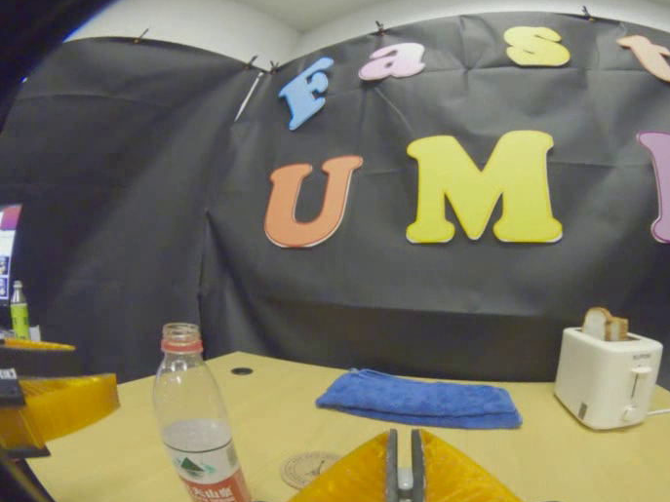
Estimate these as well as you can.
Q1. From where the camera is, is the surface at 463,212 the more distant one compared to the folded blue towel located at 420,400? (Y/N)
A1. Y

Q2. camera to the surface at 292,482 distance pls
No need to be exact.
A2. 10in

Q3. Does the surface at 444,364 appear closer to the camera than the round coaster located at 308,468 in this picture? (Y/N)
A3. N

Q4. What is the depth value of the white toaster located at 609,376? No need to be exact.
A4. 11in

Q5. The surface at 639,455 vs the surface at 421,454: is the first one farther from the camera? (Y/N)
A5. Y

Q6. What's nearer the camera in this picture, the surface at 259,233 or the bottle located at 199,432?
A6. the bottle located at 199,432

